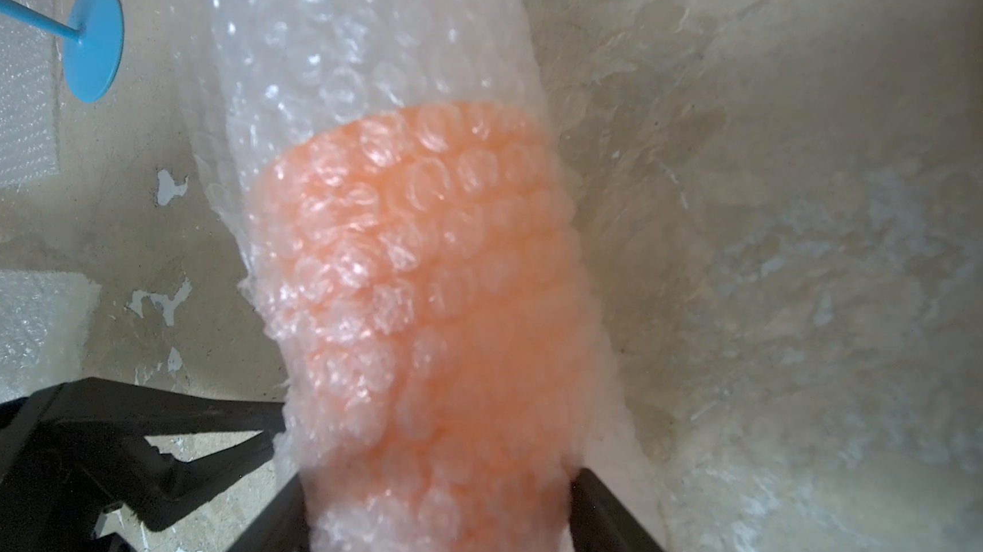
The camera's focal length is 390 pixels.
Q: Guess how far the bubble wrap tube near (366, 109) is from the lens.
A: Approximately 7.3 centimetres.
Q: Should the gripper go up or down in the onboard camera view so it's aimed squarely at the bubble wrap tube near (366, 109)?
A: Up.
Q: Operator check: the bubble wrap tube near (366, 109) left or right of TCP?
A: Left.
